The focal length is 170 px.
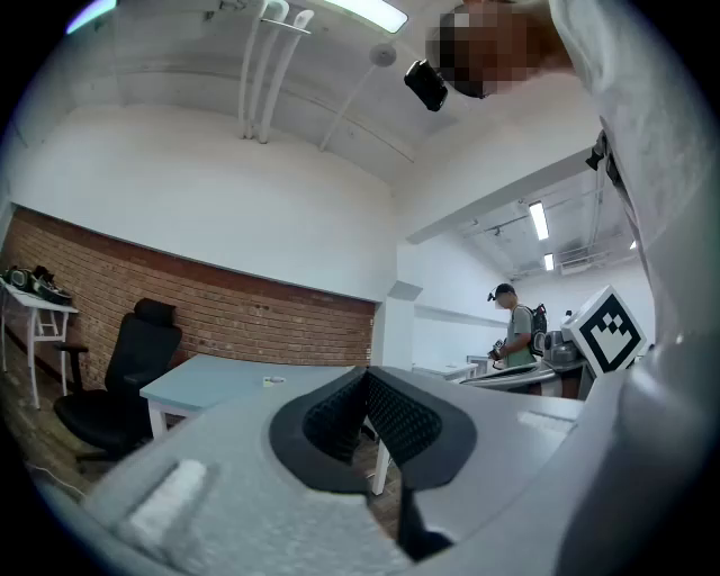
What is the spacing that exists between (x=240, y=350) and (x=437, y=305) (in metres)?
2.282

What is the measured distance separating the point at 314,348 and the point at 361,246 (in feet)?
3.554

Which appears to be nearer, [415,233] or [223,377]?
[223,377]

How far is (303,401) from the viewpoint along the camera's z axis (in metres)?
0.064

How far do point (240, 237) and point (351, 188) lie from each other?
51.72 inches

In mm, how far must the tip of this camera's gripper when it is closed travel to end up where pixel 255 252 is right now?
1363

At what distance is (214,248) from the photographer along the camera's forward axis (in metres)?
0.985

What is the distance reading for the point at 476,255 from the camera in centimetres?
350.6

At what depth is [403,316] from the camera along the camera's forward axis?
69.41 inches

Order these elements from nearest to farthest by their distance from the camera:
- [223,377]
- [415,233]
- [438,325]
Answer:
[223,377]
[415,233]
[438,325]

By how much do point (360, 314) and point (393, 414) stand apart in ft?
5.487

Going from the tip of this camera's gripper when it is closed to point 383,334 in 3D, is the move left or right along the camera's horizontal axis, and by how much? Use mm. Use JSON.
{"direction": "right", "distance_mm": 191}

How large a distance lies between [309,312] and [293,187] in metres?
1.185

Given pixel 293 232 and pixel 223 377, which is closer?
pixel 223 377

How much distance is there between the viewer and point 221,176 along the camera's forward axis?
3.436 feet

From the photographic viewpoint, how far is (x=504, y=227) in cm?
286.9

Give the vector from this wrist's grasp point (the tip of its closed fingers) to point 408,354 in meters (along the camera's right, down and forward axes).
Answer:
(0.485, 0.714, 1.583)

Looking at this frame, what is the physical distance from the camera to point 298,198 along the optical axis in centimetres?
142.7

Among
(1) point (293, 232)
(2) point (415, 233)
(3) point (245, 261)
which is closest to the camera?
(3) point (245, 261)

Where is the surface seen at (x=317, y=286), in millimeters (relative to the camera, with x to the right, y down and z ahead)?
(-378, 25, 1389)

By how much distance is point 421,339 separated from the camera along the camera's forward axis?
2161 millimetres

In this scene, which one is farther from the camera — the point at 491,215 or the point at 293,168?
the point at 491,215

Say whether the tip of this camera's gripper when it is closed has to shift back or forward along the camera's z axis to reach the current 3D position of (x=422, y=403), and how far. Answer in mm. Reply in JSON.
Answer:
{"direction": "back", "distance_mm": 49}

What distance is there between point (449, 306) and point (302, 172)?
2.609 m

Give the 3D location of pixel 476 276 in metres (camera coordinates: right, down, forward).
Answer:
(2.456, -0.155, 3.257)

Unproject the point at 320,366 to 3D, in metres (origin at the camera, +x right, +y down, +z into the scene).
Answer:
(-0.380, 0.738, 1.389)

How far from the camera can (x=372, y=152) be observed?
5.830ft
